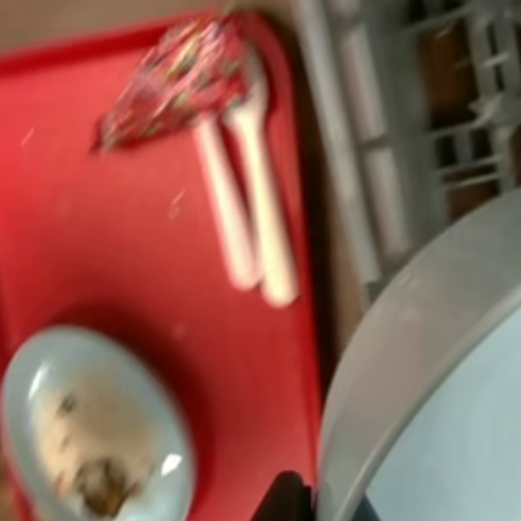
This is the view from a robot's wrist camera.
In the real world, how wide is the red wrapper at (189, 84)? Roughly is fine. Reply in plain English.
To grasp the red wrapper at (189, 84), the gripper must open about 5 centimeters.
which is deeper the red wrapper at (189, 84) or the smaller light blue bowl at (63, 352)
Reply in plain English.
Of the red wrapper at (189, 84) and the smaller light blue bowl at (63, 352), the one with the larger depth is the smaller light blue bowl.
